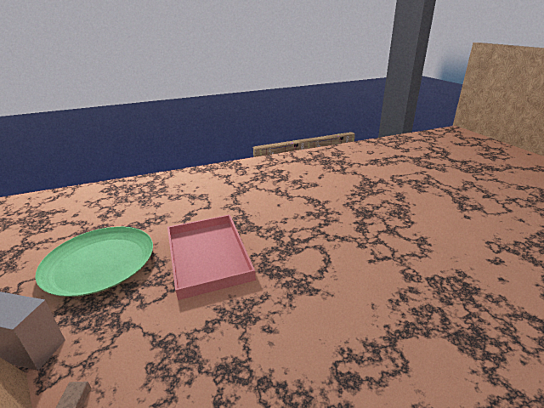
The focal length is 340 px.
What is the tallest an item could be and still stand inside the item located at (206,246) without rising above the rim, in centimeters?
1.8
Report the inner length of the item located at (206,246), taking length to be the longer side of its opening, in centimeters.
17.8
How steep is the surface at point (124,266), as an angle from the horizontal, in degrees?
0
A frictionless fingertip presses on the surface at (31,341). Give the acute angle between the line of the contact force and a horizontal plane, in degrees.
0
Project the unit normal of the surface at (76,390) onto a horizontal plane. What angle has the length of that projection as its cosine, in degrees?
89
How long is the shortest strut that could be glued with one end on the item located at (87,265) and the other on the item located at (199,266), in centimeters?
2.9
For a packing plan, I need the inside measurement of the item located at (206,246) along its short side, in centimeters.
11.9
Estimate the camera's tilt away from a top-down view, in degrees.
60
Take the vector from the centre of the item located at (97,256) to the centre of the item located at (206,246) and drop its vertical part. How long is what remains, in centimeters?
19.1
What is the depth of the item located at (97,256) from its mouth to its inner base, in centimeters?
1.6
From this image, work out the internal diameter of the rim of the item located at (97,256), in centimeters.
18.6
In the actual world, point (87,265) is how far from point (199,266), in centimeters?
20.0
